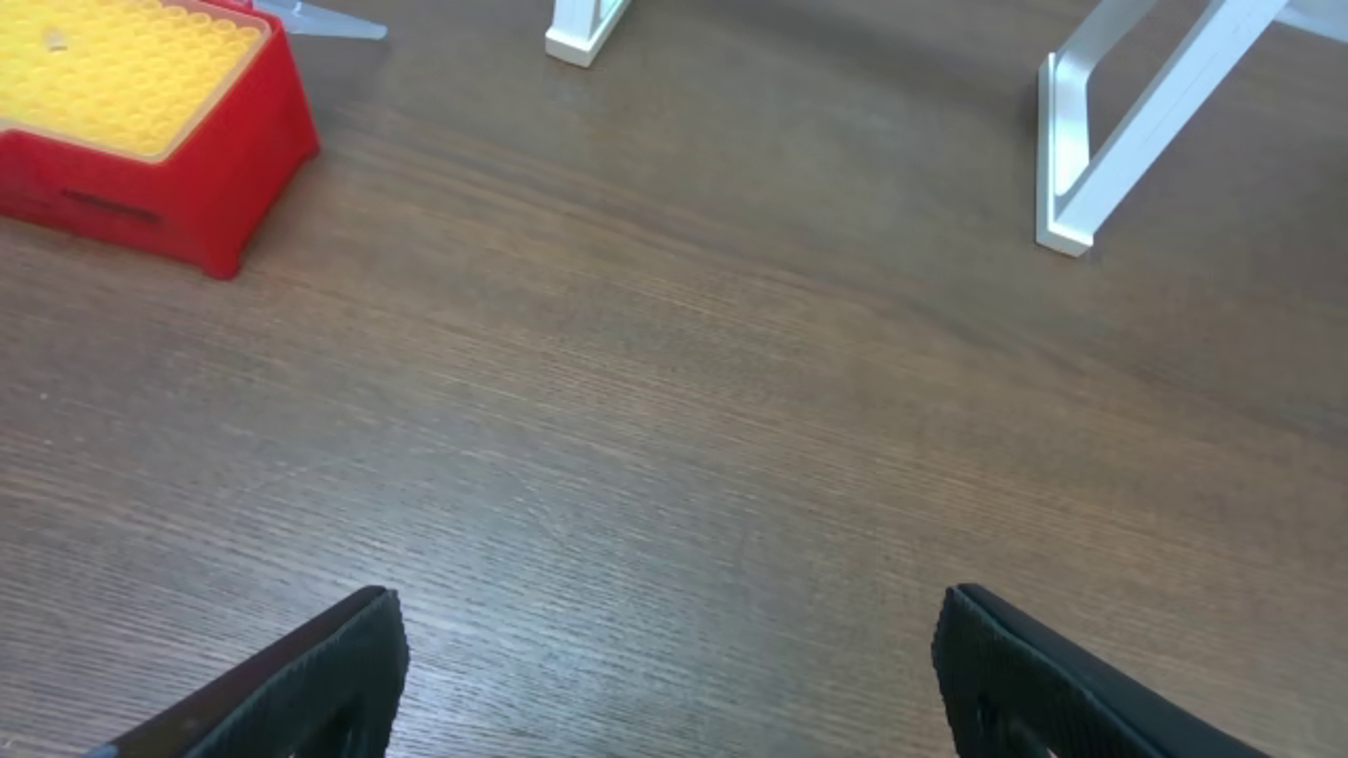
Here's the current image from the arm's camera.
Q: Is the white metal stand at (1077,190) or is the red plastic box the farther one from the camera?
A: the white metal stand
